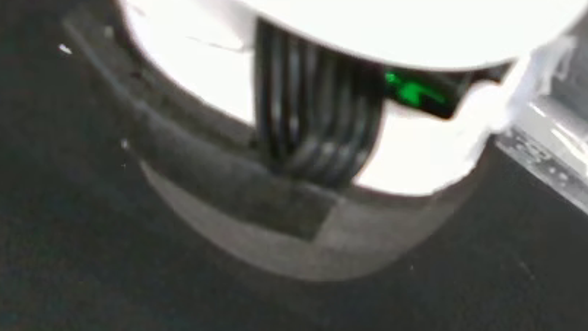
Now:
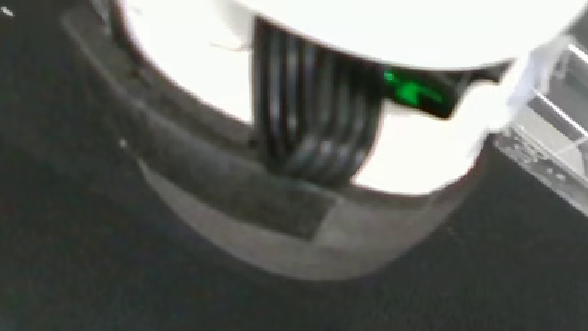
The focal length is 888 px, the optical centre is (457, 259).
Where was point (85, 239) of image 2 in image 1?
[141, 280]
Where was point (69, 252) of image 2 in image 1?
[124, 294]
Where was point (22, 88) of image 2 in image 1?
[77, 125]
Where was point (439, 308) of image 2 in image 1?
out of view
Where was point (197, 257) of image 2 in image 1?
[256, 297]
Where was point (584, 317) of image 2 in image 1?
out of view
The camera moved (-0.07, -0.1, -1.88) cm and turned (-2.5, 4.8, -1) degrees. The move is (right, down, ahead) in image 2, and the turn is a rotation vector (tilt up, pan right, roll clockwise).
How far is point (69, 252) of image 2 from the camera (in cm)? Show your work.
Same point in image 1: (124, 294)
Lens distortion: small
With the camera's turn undone = (124, 294) rotated by (2.5, -4.8, 1) degrees = (36, 249)
Parallax in x = 36 - 69 = -33 px
Pixels from centre = 36 - 457 = -421 px
Depth = (focal length · move right - pixels from centre · move ahead) / parallax = (888 · (-0.07) - (-421) · (-1.88)) / (-33) = (-62.16 - 791.48) / (-33) = -853.64 / (-33) = 25.9 cm
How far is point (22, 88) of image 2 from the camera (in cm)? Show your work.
Same point in image 1: (77, 125)
Lens distortion: small
With the camera's turn undone = (77, 125) rotated by (2.5, -4.8, 1) degrees = (-15, 71)
Parallax in x = -15 - 22 = -37 px
Pixels from centre = -15 - 457 = -472 px
Depth = (focal length · move right - pixels from centre · move ahead) / parallax = (888 · (-0.07) - (-472) · (-1.88)) / (-37) = (-62.16 - 887.36) / (-37) = -949.52 / (-37) = 25.7 cm
